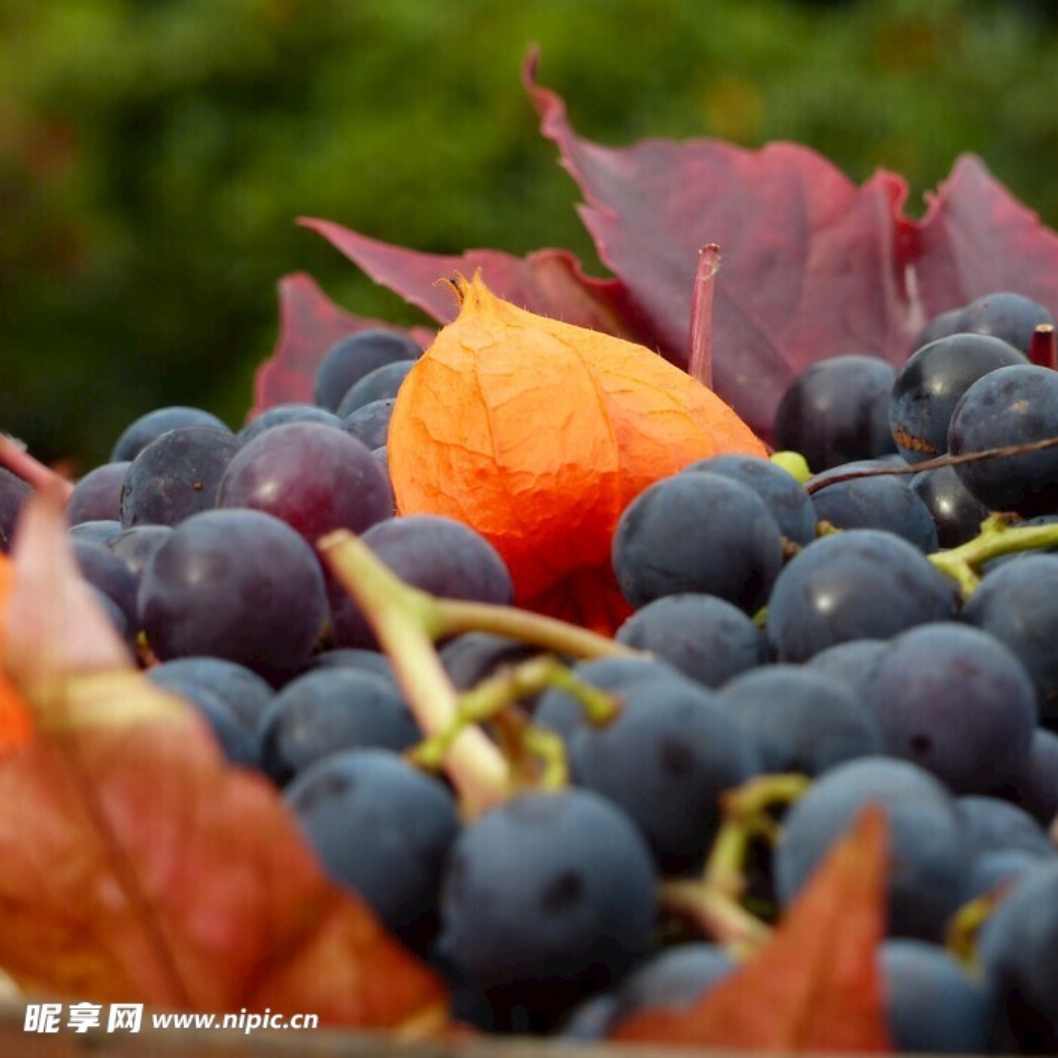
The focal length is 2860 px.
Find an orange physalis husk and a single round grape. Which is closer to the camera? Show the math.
Orange physalis husk: pixel (547, 443), depth ≈ 27.4 cm
Single round grape: pixel (549, 898), depth ≈ 19.4 cm
Compare the depths: 19.4 < 27.4
Closer to the camera: single round grape
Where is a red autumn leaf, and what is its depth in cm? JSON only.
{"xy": [808, 250], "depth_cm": 36.6}
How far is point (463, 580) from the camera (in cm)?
24.3
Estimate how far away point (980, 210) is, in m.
0.387
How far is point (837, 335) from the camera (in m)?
0.363
